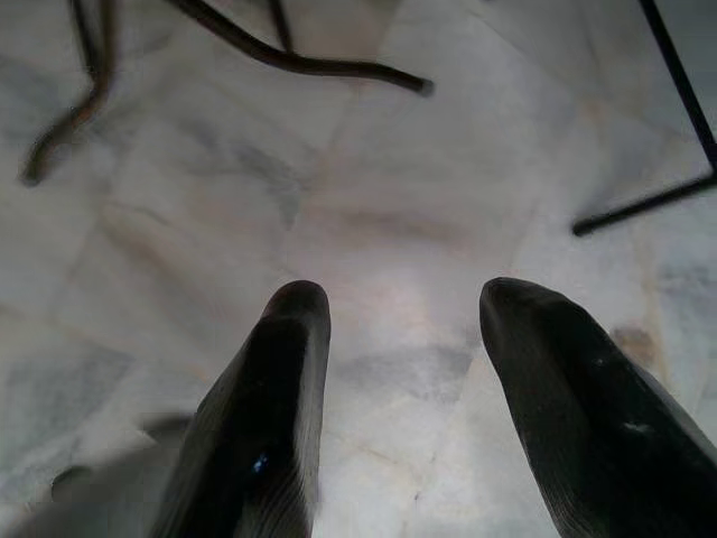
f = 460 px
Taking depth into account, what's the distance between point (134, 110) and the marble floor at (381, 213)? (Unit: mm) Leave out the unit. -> 483
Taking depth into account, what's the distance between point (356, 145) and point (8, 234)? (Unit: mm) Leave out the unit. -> 576
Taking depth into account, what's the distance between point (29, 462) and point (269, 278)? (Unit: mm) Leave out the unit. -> 429
